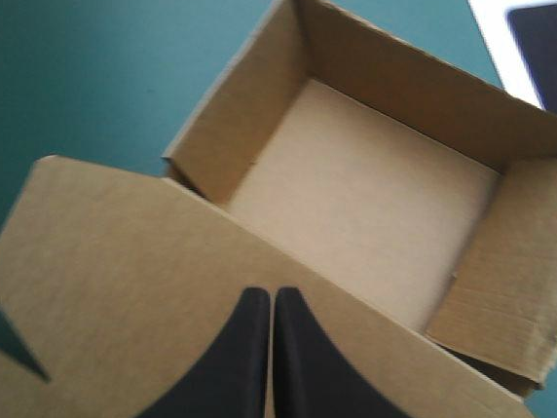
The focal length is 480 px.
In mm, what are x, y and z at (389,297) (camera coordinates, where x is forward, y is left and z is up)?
(423, -96, -77)

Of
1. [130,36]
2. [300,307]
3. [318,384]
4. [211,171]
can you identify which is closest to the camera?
[318,384]

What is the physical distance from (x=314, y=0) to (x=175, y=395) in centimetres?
35.9

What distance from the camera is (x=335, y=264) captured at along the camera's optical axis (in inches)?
16.98

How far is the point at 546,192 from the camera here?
15.03 inches

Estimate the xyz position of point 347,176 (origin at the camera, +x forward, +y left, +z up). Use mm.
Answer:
(457, -65, 31)

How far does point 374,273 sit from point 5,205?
34.7 cm

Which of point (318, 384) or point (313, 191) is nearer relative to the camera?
point (318, 384)

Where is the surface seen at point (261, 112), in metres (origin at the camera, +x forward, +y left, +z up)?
(0.428, 0.015, 0.087)

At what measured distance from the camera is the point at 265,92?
0.416 m

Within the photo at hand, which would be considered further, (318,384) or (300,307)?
(300,307)

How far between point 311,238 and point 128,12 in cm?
31.8

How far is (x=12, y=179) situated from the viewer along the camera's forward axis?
0.458 m

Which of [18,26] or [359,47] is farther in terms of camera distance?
[18,26]

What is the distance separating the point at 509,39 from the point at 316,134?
0.232 metres

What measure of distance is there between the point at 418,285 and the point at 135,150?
0.957 ft

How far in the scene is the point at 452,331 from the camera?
15.11 inches

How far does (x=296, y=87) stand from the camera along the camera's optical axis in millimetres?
470

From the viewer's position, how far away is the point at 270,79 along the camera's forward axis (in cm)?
41.3

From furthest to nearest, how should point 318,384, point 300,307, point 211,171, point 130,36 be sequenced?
point 130,36
point 211,171
point 300,307
point 318,384

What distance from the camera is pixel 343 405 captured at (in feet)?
0.236

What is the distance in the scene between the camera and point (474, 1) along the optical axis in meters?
0.522

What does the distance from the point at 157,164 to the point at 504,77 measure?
0.359 m
